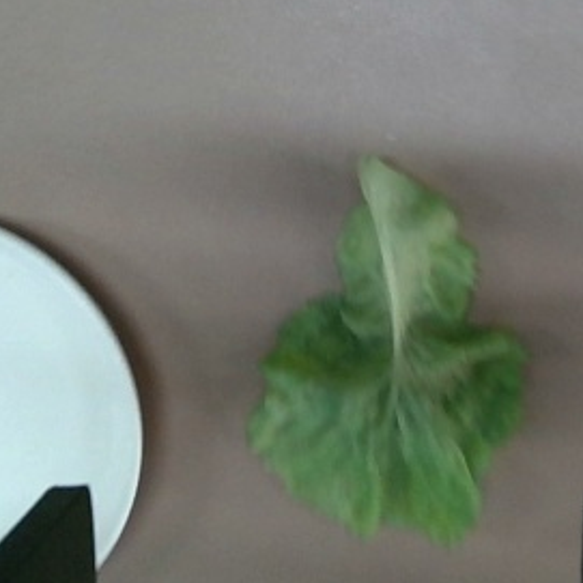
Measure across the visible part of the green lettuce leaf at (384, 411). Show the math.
Physical span ≈ 14.0 cm
Edge pixels: (334, 514), (466, 243)
Span in the image = √((466 - 334)² + (514 - 243)²) = 301 px
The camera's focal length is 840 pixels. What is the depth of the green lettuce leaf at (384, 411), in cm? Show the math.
Depth = focal length × physical span / span in the image = 840 × 14.0 / 301 = 39.1 cm
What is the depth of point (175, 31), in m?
0.361
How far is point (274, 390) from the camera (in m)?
0.369
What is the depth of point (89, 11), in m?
0.362
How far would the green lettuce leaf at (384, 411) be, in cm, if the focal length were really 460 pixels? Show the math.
Depth = focal length × physical span / span in the image = 460 × 14.0 / 301 = 21.4 cm
